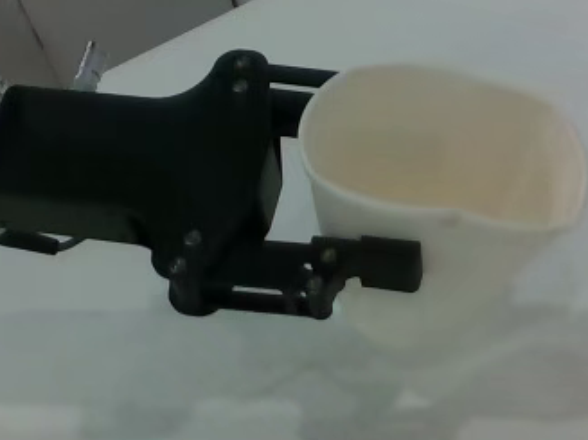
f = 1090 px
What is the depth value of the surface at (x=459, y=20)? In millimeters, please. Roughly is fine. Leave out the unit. 632
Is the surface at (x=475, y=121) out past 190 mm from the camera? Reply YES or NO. YES
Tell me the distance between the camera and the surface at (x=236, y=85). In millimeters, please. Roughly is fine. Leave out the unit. 320
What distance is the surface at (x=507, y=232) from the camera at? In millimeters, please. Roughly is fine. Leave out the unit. 301
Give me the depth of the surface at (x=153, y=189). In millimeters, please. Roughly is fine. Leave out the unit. 313
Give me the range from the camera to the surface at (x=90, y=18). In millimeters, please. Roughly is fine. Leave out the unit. 1342
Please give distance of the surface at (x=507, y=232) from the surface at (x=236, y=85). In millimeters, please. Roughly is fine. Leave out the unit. 89
